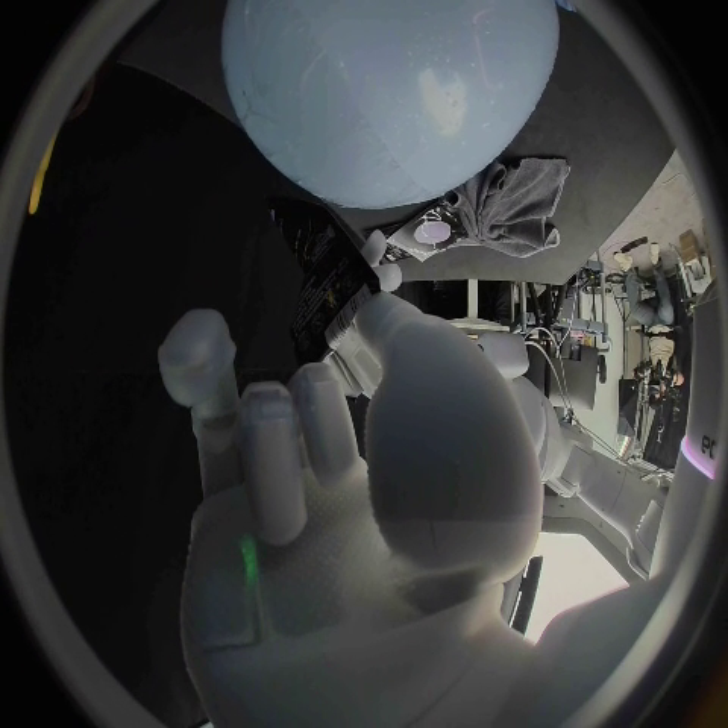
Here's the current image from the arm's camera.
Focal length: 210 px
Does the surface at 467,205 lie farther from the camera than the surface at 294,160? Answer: Yes
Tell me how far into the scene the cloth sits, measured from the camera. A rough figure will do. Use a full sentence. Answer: The distance from the camera to the cloth is 243 mm.
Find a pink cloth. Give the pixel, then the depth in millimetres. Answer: This image doesn't seem to have a pink cloth in it.
